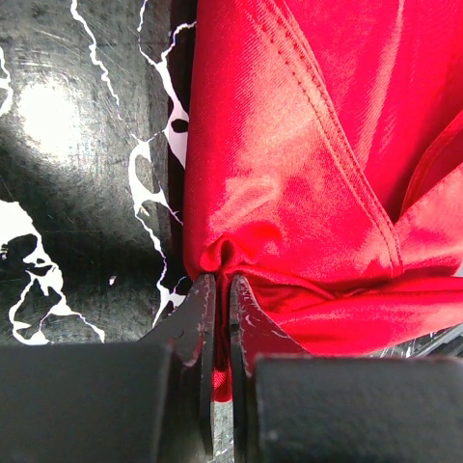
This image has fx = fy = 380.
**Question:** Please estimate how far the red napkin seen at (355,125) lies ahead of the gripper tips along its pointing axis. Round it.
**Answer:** Roughly 0.07 m.

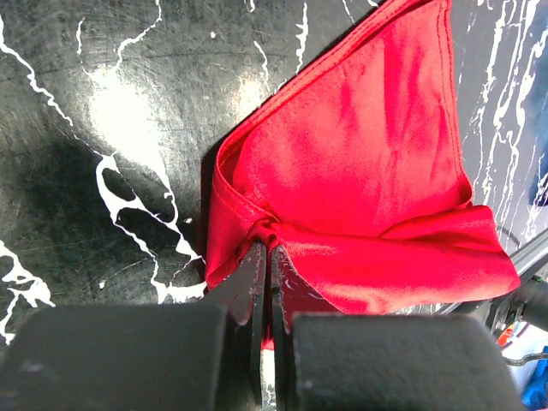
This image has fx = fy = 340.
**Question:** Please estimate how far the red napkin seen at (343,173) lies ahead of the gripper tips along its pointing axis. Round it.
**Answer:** Roughly 0.05 m.

